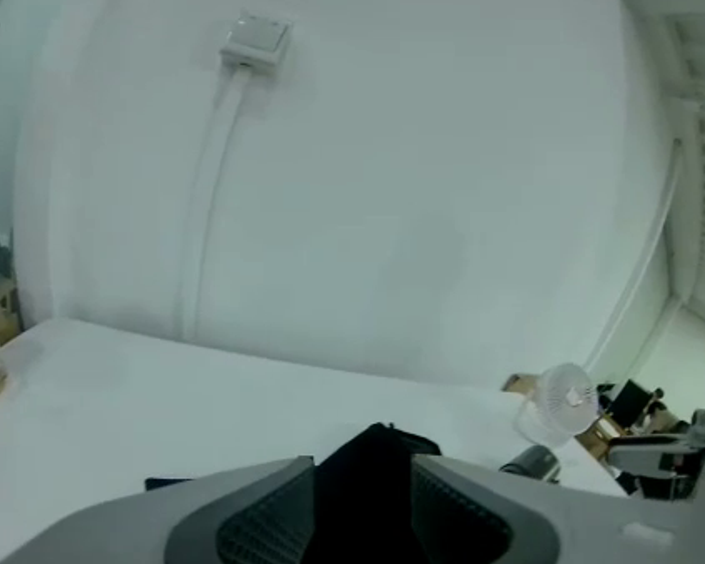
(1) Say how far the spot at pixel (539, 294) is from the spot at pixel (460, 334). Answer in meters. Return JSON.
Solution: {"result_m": 0.341}
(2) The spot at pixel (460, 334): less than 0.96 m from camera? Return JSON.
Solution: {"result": true}
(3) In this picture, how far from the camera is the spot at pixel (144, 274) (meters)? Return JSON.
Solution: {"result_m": 0.384}
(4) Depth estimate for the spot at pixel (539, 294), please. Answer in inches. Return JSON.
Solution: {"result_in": 28.1}
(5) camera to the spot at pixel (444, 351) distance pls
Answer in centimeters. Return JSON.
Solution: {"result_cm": 64.7}
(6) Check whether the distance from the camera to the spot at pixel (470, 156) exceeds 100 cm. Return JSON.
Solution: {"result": false}
